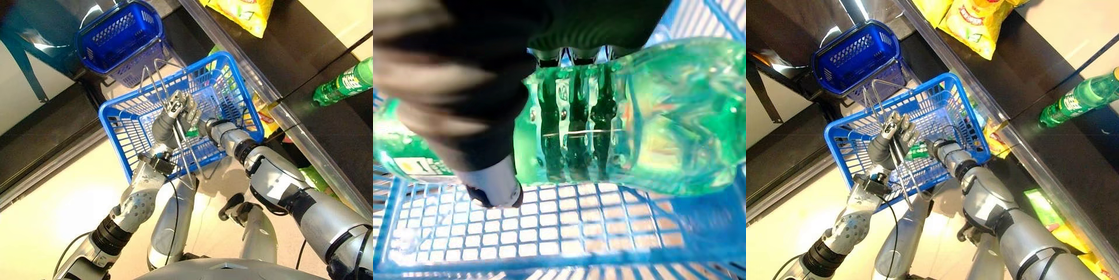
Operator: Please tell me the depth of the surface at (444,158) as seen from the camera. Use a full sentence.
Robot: The range from the camera to the surface at (444,158) is 2.7 inches.
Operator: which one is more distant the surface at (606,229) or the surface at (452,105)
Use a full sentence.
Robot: For the surface at (606,229) versus the surface at (452,105), the deeper object is the surface at (606,229).
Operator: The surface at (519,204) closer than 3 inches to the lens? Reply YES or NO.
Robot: NO
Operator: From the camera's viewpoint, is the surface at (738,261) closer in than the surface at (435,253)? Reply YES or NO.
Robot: YES
